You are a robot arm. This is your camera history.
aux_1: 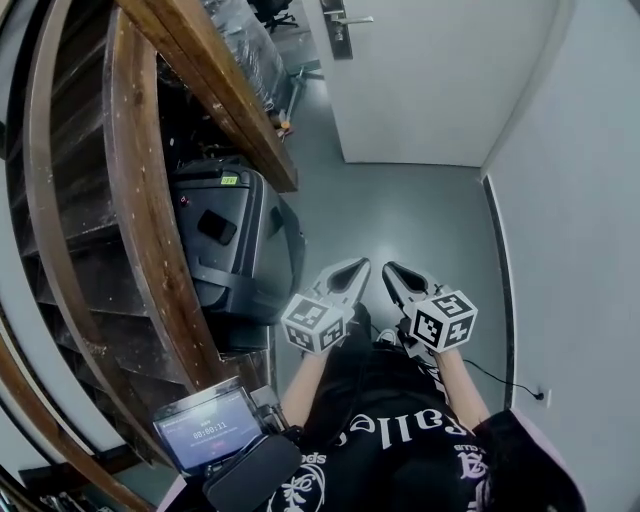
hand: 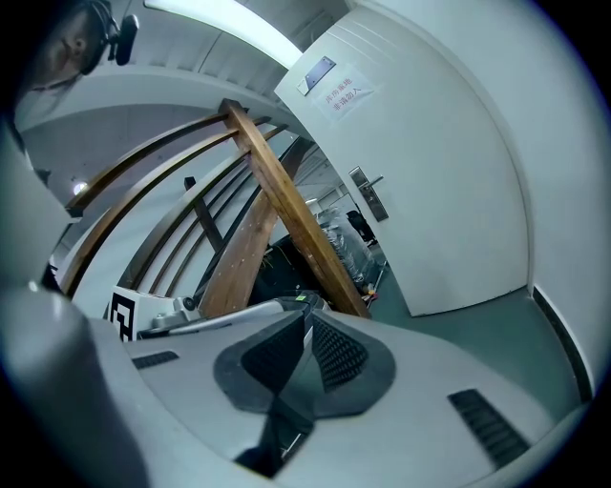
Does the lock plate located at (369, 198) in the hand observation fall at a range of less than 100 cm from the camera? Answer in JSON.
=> {"estimate": true}
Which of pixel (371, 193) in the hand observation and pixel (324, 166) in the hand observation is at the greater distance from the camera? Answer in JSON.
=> {"estimate": "pixel (324, 166) in the hand observation"}
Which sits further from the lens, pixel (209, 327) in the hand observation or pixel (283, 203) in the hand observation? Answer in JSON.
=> {"estimate": "pixel (283, 203) in the hand observation"}
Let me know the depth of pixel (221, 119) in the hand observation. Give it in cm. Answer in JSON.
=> {"estimate_cm": 82.3}
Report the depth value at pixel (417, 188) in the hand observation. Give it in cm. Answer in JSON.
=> {"estimate_cm": 60.4}
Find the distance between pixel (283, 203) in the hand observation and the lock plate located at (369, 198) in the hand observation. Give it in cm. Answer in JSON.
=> {"estimate_cm": 53.9}
